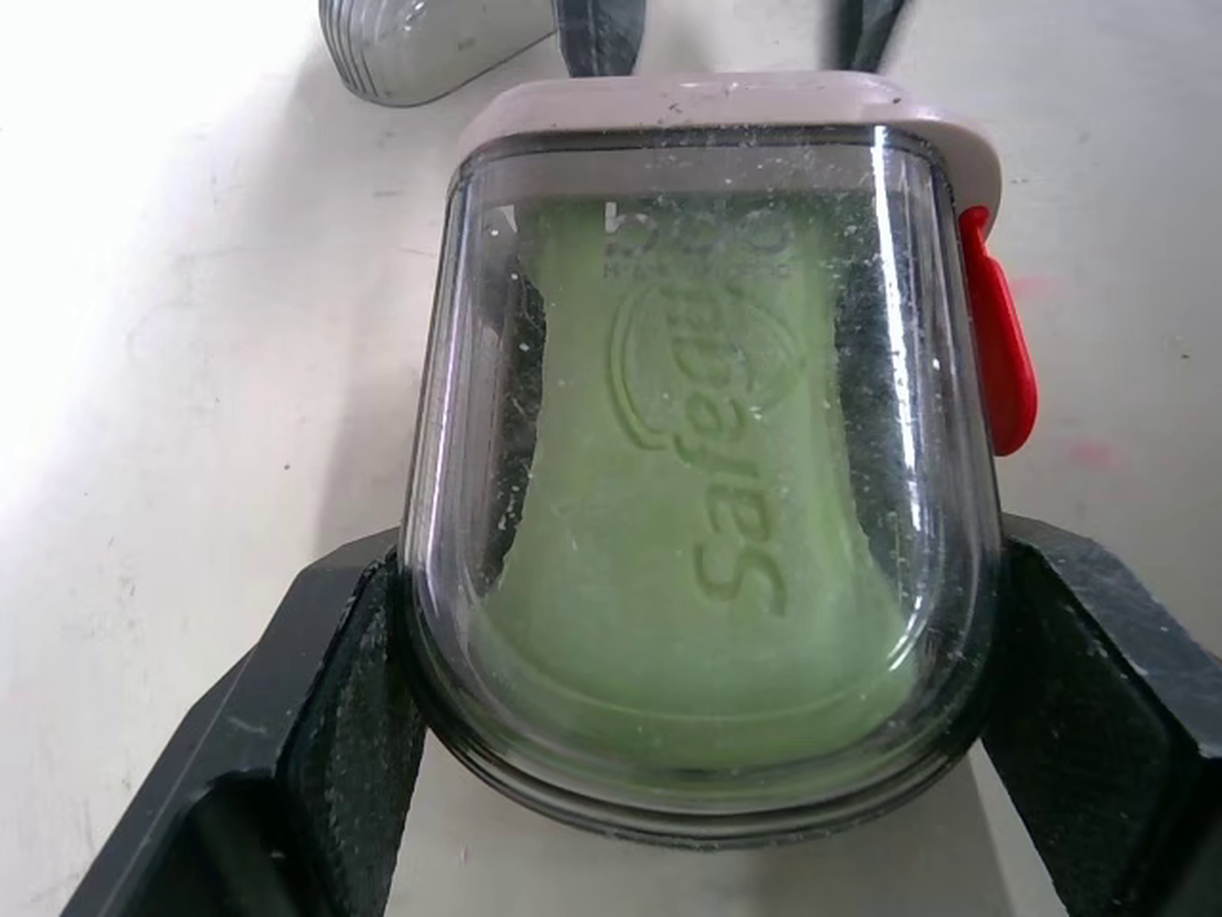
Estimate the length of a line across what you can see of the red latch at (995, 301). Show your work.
True size ≈ 3.2 cm
Edges: (979, 206), (1019, 445)
Apparent size = √((1019 − 979)² + (445 − 206)²) = 242 px
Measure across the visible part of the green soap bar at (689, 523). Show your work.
True size ≈ 6.1 cm
Edges: (686, 205), (693, 767)
Apparent size = √((693 − 686)² + (767 − 205)²) = 562 px
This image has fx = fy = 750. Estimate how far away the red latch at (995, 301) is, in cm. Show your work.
Depth = focal length × true size / apparent size = 750 × 3.2 / 242 = 9.9 cm
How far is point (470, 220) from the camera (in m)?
0.093
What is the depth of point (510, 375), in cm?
8.4
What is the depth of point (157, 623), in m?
0.120
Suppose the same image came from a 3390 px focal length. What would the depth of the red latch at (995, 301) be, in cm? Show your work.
Depth = focal length × true size / apparent size = 3390 × 3.2 / 242 = 44.8 cm
